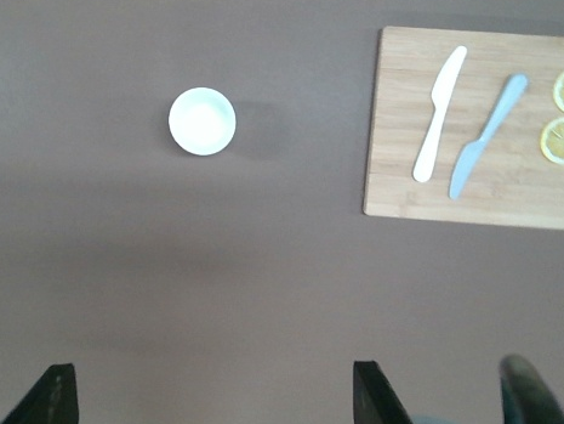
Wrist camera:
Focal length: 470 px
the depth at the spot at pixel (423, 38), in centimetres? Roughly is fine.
59 cm.
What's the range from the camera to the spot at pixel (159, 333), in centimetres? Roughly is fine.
65 cm.
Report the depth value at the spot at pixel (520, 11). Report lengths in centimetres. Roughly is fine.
59 cm.
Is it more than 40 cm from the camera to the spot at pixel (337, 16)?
Yes.
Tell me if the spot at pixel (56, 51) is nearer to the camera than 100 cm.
Yes.
